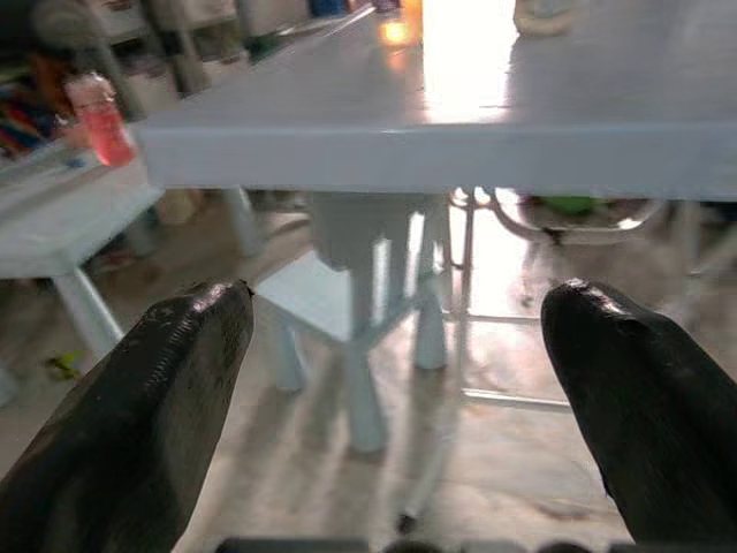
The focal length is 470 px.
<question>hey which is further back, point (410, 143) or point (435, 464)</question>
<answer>point (435, 464)</answer>
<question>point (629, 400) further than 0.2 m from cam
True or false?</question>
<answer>false</answer>
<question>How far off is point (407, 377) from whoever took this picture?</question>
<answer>roughly 1.085 m</answer>
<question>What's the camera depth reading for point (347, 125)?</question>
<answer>roughly 0.280 m</answer>
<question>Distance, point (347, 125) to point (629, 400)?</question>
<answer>roughly 0.241 m</answer>
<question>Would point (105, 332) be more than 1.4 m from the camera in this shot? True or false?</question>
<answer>false</answer>
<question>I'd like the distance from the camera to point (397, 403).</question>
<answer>roughly 1.032 m</answer>
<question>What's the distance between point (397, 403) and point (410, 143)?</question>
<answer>roughly 0.848 m</answer>
